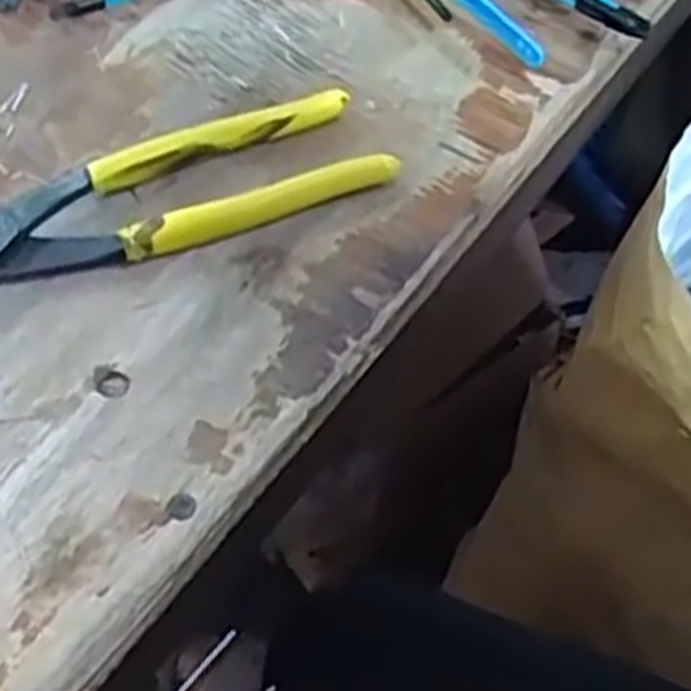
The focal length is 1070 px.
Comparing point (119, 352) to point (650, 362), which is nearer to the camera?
point (119, 352)

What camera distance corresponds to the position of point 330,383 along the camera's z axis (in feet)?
1.150

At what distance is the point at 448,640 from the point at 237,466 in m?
0.198

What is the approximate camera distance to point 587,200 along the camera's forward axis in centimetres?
126.4

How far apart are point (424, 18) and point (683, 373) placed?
7.50 inches

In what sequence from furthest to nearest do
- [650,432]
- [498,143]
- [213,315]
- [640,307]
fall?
[650,432]
[640,307]
[498,143]
[213,315]

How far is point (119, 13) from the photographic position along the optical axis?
459 millimetres

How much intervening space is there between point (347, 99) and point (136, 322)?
12.9 cm

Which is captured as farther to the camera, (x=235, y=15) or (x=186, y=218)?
(x=235, y=15)

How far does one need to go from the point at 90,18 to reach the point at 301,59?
0.305 feet

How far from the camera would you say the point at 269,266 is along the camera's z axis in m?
0.378

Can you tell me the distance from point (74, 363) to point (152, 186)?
0.081 metres

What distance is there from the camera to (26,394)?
346 mm

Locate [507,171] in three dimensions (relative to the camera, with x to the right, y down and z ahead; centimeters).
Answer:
(6.4, -6.9, 41.9)

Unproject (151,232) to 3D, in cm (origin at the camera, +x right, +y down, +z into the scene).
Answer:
(-6.7, -3.9, 37.2)

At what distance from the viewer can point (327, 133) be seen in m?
0.427

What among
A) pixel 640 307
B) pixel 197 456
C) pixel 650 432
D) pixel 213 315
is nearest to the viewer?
pixel 197 456

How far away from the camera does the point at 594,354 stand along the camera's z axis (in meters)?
0.508

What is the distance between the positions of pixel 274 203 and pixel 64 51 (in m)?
0.127

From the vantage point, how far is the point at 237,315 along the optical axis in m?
0.368

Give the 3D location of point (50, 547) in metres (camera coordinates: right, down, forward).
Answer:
(-0.084, 0.057, 0.315)

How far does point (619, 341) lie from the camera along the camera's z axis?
1.575 ft

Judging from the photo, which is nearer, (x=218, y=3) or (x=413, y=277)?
(x=413, y=277)
